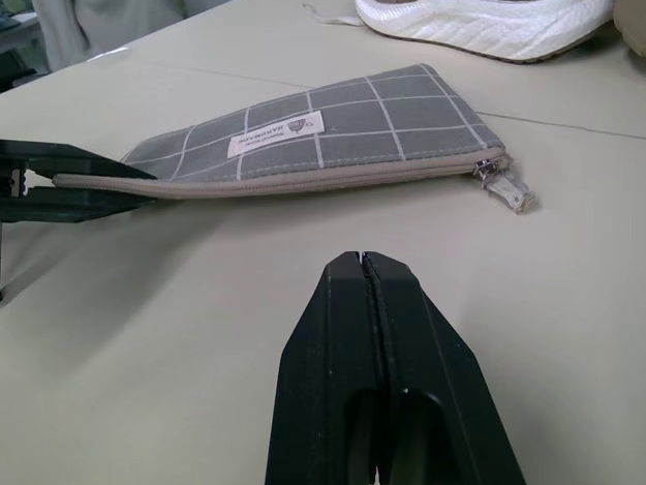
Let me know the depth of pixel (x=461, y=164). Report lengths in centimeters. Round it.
Approx. 20 cm.

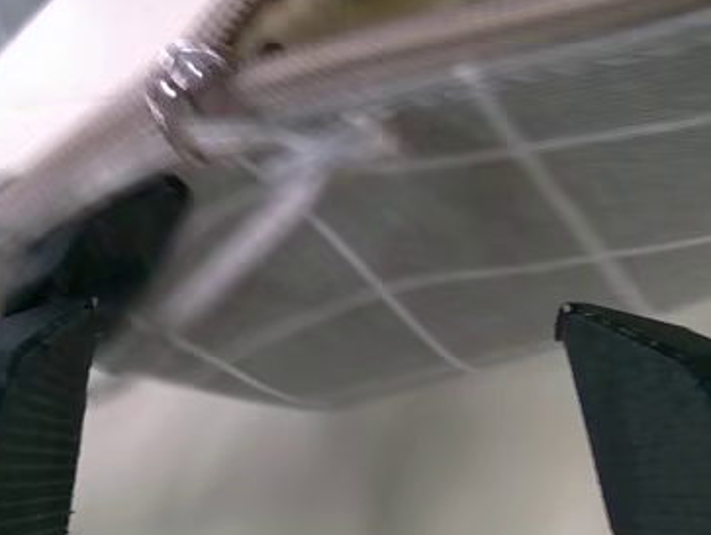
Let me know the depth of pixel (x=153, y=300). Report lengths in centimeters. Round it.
Approx. 13 cm.

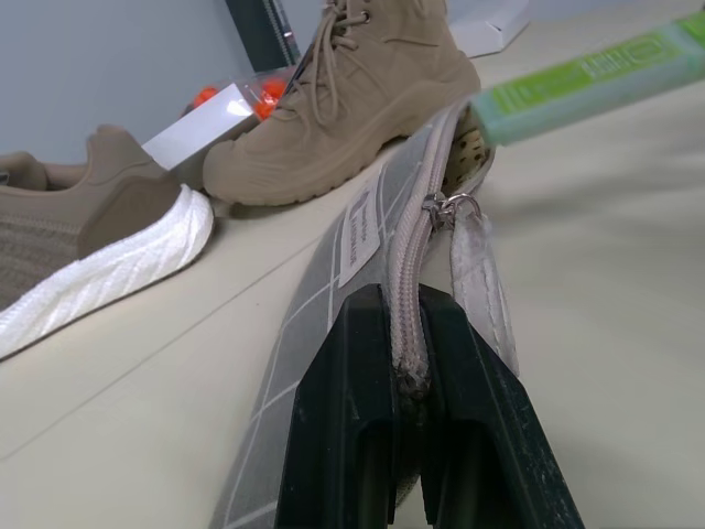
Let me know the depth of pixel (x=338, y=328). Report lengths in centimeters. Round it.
Approx. 7 cm.

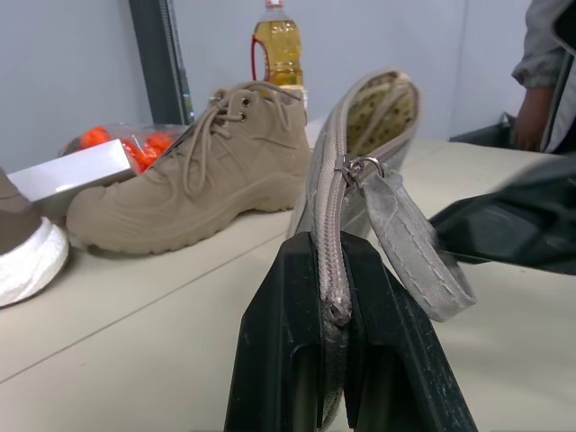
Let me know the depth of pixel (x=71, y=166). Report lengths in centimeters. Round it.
Approx. 32 cm.

